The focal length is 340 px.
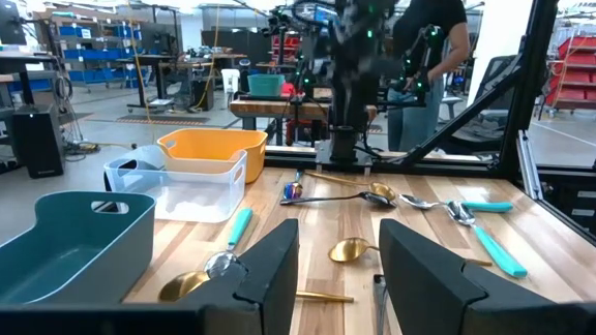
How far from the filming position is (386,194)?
61.6 centimetres

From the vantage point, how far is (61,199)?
1.370 ft

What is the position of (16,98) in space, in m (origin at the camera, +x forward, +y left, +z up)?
(3.733, 3.036, 0.738)

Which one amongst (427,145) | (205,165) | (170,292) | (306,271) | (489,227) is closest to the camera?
(170,292)

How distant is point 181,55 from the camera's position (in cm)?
553.1

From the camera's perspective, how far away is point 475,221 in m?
0.527

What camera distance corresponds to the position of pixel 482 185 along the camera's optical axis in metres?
0.681

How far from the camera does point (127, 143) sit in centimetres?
409.3

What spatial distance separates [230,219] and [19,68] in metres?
4.202

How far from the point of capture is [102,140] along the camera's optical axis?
13.859 ft

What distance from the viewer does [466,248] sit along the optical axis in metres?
0.450

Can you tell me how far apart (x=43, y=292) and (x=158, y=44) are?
19.358ft

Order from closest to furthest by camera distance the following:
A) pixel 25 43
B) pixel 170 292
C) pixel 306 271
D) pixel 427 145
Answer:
pixel 170 292, pixel 306 271, pixel 427 145, pixel 25 43

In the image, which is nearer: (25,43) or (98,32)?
(25,43)

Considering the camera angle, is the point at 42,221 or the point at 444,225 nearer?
the point at 42,221

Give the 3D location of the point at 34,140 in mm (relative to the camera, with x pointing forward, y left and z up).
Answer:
(3029, 2315, 239)

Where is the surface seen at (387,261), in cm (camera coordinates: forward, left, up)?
(9.5, -2.6, -2.7)

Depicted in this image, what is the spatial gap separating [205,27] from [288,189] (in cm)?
564.4

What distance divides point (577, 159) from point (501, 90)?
3.742 metres

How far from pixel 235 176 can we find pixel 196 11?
18.865 feet

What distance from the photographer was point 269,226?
1.682 ft

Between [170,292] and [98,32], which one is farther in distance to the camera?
[98,32]

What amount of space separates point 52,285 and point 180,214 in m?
0.184
